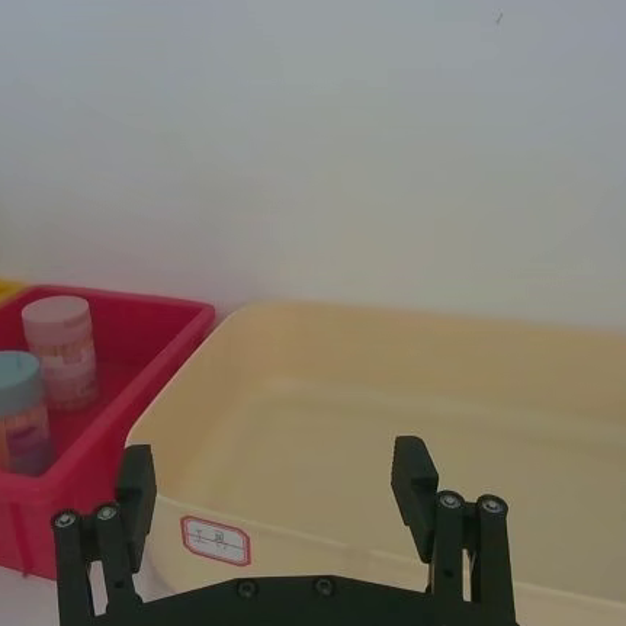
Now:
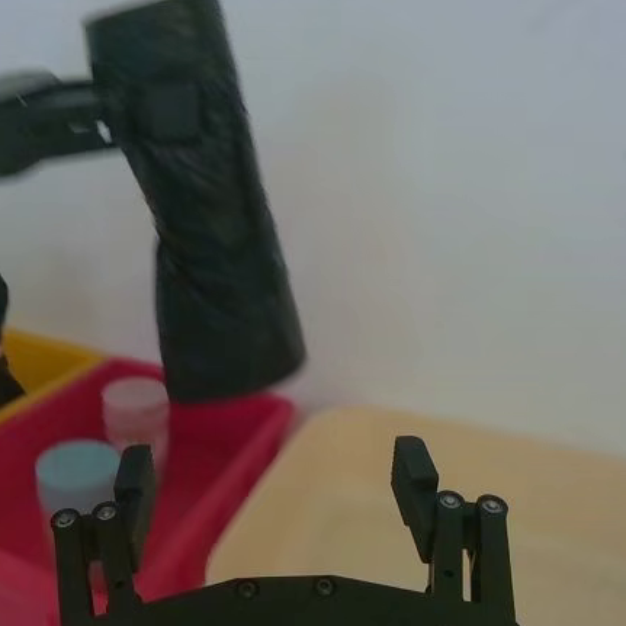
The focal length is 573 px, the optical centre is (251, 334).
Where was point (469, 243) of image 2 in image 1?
[362, 126]
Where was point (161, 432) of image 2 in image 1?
[86, 342]
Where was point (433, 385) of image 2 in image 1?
[343, 273]
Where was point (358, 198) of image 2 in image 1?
[252, 92]
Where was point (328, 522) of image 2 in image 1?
[256, 412]
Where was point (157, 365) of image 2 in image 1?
[77, 285]
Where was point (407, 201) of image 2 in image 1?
[299, 90]
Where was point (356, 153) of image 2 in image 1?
[246, 45]
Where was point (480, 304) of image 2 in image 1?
[377, 186]
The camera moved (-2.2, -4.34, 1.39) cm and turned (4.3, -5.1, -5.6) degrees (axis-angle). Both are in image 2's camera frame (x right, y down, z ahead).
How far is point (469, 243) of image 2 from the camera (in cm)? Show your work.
Same point in image 1: (362, 126)
Lens distortion: small
With the camera's turn undone = (362, 126) rotated by (-4.3, 5.1, 5.6) degrees = (431, 183)
Shift in y = 183 − 243 = -60 px
Pixels from centre = 183 − 334 = -151 px
Depth = (focal length × move down − pixels from centre × move ahead) / shift = (573 × (-4.34) − (-151) × 1.39) / (-60) = (-2486.82 − (-209.89)) / (-60) = -2276.93 / (-60) = 37.9 cm
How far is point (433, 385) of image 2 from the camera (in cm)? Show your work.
Same point in image 1: (343, 273)
Lens distortion: small
With the camera's turn undone = (343, 273) rotated by (-4.3, 5.1, 5.6) degrees = (399, 327)
Shift in y = 327 − 385 = -58 px
Pixels from centre = 327 − 334 = -7 px
Depth = (focal length × move down − pixels from centre × move ahead) / shift = (573 × (-4.34) − (-7) × 1.39) / (-58) = (-2486.82 − (-9.73)) / (-58) = -2477.09 / (-58) = 42.7 cm
